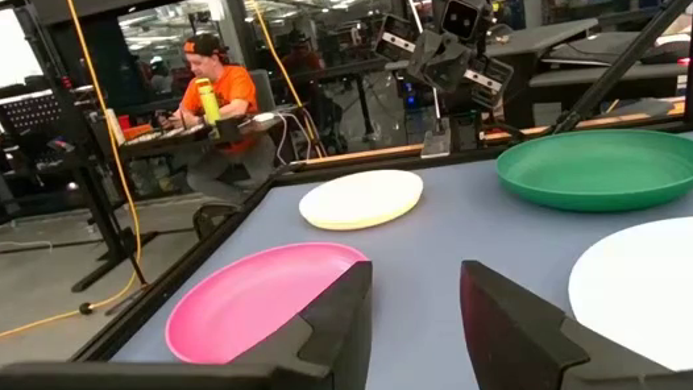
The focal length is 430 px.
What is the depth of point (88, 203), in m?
2.542
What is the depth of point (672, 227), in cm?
39.7
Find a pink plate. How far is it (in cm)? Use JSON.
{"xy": [237, 306], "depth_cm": 43.4}
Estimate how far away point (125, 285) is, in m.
2.445
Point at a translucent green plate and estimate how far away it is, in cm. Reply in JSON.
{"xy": [604, 170], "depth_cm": 58.9}
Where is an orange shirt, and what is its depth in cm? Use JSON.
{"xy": [232, 86], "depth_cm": 232.2}
